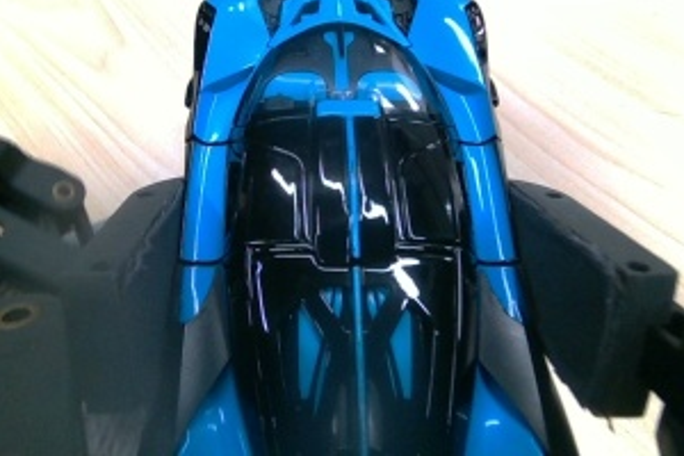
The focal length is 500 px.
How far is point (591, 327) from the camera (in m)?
0.067
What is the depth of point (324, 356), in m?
0.072
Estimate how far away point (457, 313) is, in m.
0.075
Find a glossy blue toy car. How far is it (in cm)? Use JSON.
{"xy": [347, 235], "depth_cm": 7.6}
